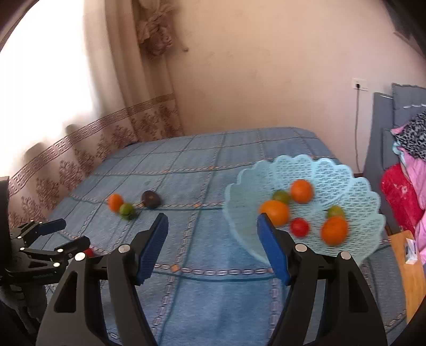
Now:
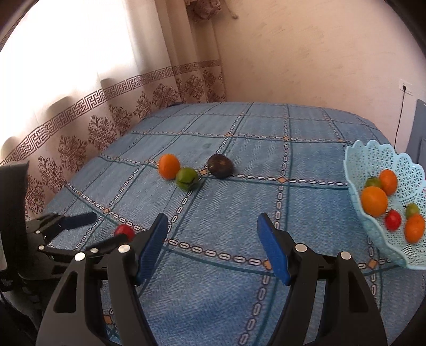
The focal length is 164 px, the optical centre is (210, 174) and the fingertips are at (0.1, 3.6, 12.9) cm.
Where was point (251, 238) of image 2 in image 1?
[165, 250]
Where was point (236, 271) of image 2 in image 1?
[154, 273]
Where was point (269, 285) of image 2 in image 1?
[174, 283]
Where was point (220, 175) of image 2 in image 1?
[149, 206]
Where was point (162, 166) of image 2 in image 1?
[111, 203]
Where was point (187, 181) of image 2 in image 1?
[126, 213]
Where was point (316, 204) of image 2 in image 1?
[221, 222]
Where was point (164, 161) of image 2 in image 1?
[111, 200]
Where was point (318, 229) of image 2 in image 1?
[218, 242]
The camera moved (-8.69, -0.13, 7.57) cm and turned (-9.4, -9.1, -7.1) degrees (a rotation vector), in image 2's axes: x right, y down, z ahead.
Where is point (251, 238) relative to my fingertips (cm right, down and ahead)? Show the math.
Same point in image 1: (165, 250)
Lens distortion: too large to triangulate
Depth ≈ 16.8 cm
Right of the camera ≈ 4.4 cm
Down from the camera ≈ 7.0 cm
From the fingertips = (right, down, depth) − fingertips = (4.4, 7.0, 16.8) − (0.1, 3.6, 12.9) = (4.3, 3.4, 3.9) cm
Between the fingers? no
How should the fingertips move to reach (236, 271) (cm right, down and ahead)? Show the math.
Same point in image 1: (154, 273)
Lens distortion: too large to triangulate
Depth ≈ 14.0 cm
Right of the camera ≈ 2.5 cm
Down from the camera ≈ 9.6 cm
From the fingertips = (right, down, depth) − fingertips = (2.5, 9.6, 14.0) − (0.1, 3.6, 12.9) = (2.4, 6.0, 1.1) cm
Between the fingers? no
